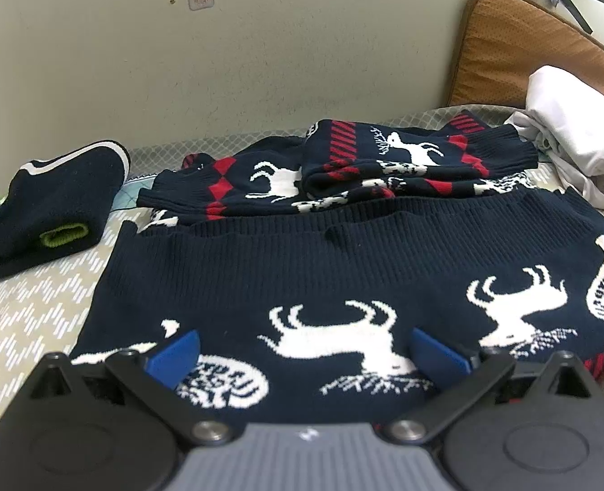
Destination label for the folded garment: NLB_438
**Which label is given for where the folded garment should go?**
NLB_438

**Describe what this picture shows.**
A gripper with blue pads is in front of a navy knitted sweater with white reindeer and red patterns, lying on a patterned bed cover with other fabric items and a brown cushion near a plain wall.

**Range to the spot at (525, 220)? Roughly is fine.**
215 mm

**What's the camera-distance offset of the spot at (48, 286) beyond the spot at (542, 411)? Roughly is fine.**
189 mm

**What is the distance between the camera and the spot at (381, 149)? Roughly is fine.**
303 mm

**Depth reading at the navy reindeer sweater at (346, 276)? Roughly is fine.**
202 mm

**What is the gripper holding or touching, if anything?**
It seems to be touching the navy knitted sweater.

